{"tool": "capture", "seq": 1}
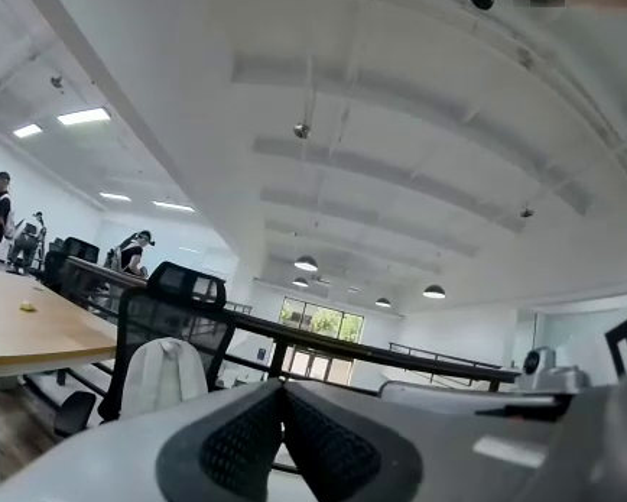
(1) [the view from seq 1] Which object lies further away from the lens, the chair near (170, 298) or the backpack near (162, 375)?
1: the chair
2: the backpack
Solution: 1: the chair
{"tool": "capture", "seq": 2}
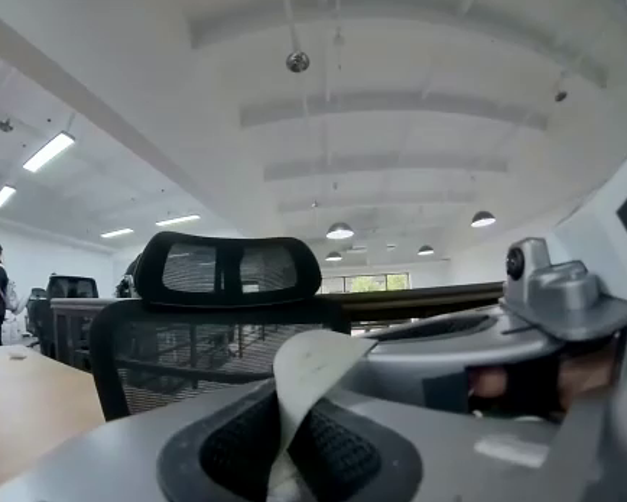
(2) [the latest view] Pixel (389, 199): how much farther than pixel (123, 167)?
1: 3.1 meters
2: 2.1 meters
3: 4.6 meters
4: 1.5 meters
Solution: 2: 2.1 meters
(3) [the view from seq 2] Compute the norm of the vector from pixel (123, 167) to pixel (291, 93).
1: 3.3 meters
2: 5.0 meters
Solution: 1: 3.3 meters
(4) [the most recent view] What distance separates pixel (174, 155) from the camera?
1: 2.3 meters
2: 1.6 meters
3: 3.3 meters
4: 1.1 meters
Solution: 2: 1.6 meters
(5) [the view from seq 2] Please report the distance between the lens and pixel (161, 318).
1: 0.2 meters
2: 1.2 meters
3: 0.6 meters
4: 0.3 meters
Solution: 4: 0.3 meters
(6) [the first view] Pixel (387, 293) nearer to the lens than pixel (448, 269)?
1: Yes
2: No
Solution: 2: No
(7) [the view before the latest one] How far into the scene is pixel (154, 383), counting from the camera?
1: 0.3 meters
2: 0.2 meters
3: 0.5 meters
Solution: 3: 0.5 meters
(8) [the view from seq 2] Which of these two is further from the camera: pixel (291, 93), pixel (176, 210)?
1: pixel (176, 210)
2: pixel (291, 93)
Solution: 1: pixel (176, 210)
